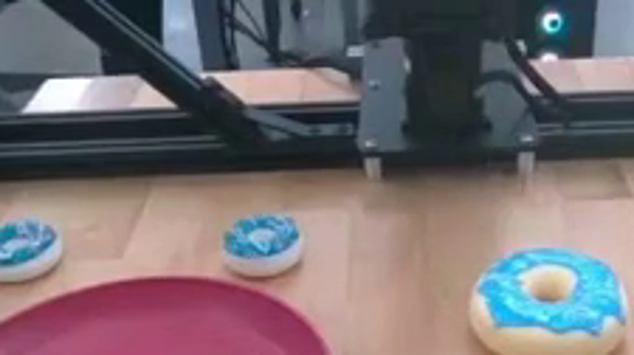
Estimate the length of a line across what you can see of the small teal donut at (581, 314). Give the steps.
Actual span ≈ 7.6 cm
Opposite edges: (480, 285), (624, 294)
Span in the image = √((624 - 480)² + (294 - 285)²) = 144 px
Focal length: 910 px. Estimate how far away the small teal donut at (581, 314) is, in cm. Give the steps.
Depth = focal length · actual span / span in the image = 910 · 7.6 / 144 = 48.0 cm
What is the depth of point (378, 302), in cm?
53.1
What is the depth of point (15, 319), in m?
0.477
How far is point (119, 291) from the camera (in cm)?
50.1
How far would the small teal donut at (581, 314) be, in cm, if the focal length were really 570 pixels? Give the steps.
Depth = focal length · actual span / span in the image = 570 · 7.6 / 144 = 30.1 cm
